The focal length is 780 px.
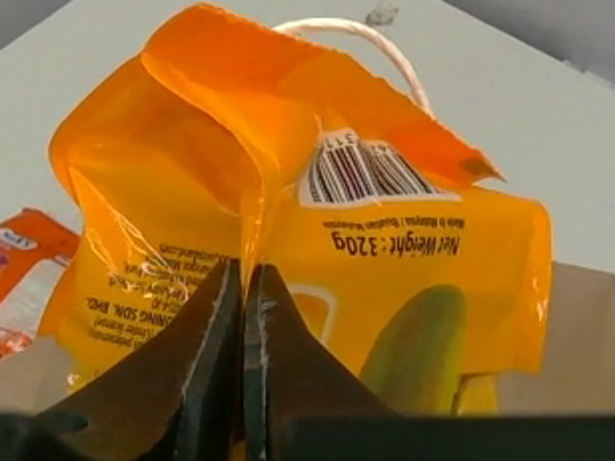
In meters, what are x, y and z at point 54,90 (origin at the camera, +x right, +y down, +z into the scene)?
(-0.233, -0.129, 0.707)

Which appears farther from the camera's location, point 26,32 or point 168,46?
point 26,32

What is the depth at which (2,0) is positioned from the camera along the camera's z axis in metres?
0.768

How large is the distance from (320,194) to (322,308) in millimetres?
22

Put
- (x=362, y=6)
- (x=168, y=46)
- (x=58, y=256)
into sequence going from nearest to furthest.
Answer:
(x=168, y=46) → (x=58, y=256) → (x=362, y=6)

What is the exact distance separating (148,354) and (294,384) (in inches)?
0.82

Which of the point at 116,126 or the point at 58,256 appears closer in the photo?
the point at 116,126

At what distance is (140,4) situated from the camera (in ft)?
2.493

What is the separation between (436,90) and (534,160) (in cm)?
10.5

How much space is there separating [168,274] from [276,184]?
0.029m

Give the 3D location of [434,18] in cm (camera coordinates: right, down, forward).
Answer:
(11.4, -19.1, 70.2)

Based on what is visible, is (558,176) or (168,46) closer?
(168,46)

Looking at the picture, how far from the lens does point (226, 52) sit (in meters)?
0.153

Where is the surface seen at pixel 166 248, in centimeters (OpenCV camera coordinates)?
(-2.8, 0.3, 15.5)

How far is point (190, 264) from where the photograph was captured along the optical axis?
0.505 feet

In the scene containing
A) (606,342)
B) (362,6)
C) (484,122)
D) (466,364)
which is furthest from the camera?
(362,6)

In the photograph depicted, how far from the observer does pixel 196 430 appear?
3.00 inches

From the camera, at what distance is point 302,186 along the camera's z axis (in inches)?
6.05

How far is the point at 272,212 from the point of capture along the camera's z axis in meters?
0.146

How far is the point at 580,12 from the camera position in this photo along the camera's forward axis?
62.6 cm

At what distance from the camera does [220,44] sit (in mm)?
153
